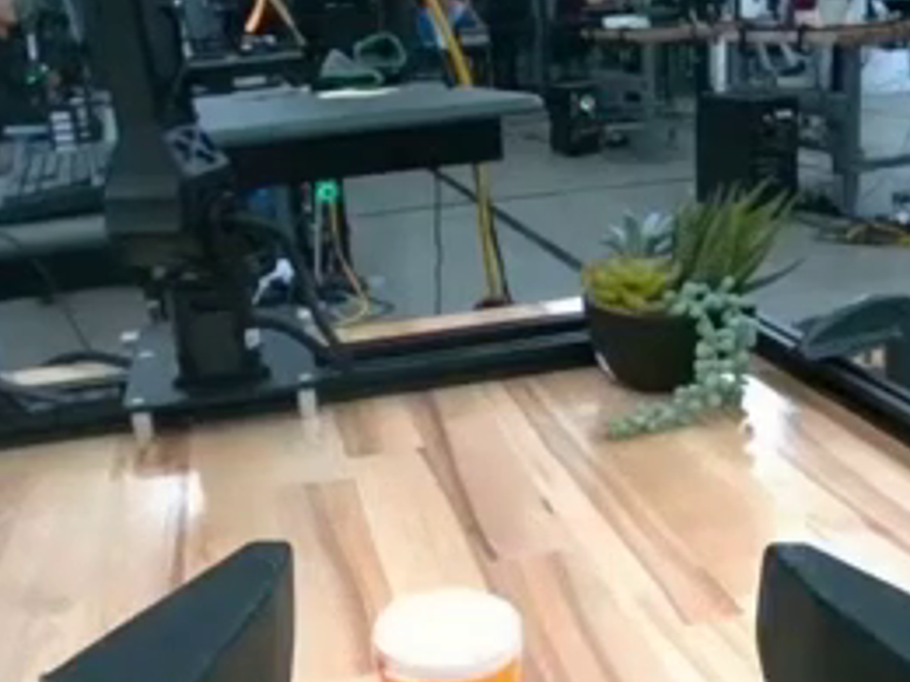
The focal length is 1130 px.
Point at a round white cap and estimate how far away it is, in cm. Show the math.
Position in the image: (446, 634)
Edges: (372, 638), (519, 638)
Size in the image = 519 - 372 = 147 px
Real size ≈ 4.6 cm
Depth = focal length × real size / size in the image = 1130 × 4.6 / 147 = 35.4 cm
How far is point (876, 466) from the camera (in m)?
0.591
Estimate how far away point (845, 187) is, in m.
4.312
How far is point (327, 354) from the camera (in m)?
0.772
